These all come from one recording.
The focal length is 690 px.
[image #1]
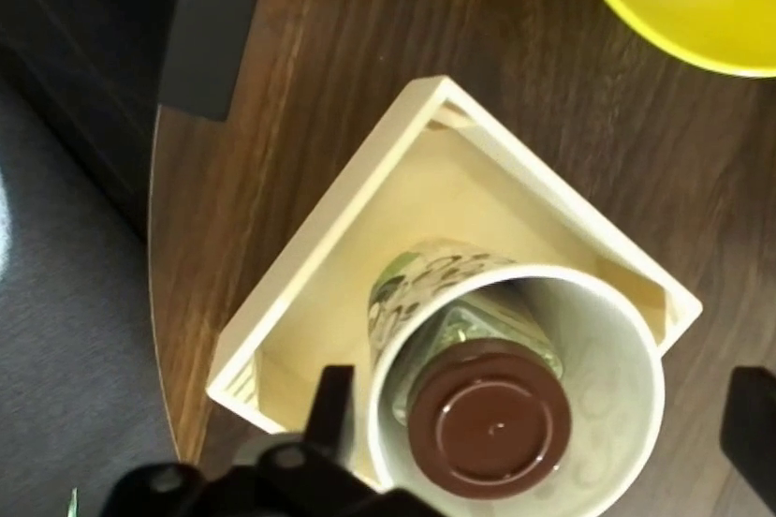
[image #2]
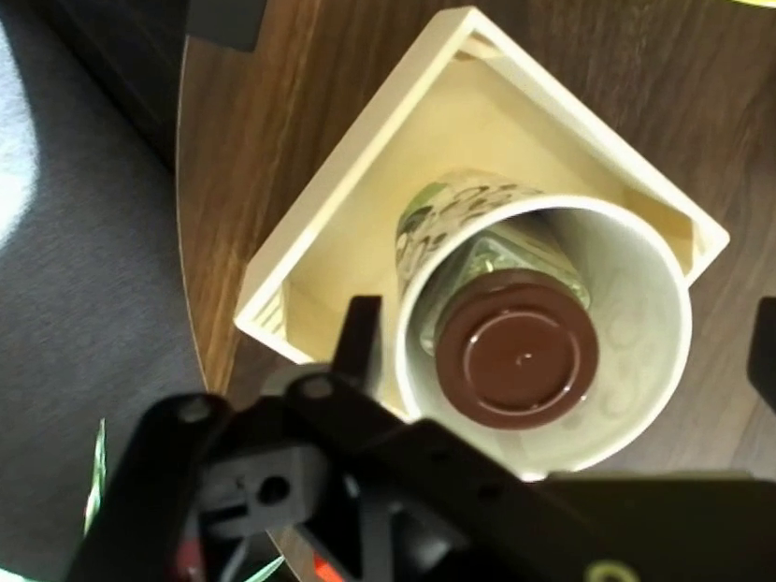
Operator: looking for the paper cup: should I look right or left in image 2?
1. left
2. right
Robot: 2. right
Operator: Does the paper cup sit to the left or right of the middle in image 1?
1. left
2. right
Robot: 2. right
